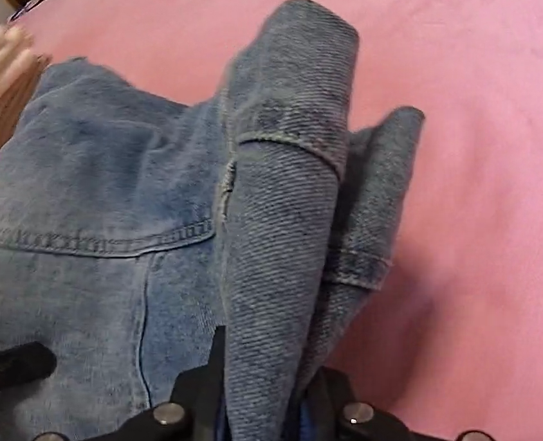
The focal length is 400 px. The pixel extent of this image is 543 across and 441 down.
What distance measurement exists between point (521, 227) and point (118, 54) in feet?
1.77

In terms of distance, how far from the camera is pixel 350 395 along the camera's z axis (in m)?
0.09

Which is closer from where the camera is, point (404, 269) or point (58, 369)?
point (58, 369)

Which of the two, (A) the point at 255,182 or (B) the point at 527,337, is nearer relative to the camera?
(A) the point at 255,182

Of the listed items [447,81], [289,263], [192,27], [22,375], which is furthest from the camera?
[192,27]

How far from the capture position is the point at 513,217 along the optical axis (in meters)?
0.18

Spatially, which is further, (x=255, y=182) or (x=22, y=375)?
(x=22, y=375)

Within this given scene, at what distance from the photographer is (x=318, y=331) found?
96 millimetres

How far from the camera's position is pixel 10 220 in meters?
0.17

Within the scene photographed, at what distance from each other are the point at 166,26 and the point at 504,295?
1.683ft

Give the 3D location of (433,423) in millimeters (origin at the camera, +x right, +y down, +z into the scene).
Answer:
(73, 90, 149)

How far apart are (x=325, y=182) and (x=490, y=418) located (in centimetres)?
13.9

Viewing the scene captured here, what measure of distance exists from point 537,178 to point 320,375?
0.588 feet

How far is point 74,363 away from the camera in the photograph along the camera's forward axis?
152mm

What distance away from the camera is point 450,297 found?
6.94 inches

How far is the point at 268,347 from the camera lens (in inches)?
3.29

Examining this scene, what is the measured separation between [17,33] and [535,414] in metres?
0.67

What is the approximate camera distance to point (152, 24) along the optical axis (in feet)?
1.70

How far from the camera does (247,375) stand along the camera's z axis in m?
0.08

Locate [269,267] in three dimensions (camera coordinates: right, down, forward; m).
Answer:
(0.000, 0.010, 0.086)

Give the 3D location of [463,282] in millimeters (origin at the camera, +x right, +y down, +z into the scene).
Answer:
(95, 30, 177)

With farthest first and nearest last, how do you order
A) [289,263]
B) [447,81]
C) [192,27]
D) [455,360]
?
[192,27] > [447,81] > [455,360] > [289,263]

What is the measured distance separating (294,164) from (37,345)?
0.14 metres
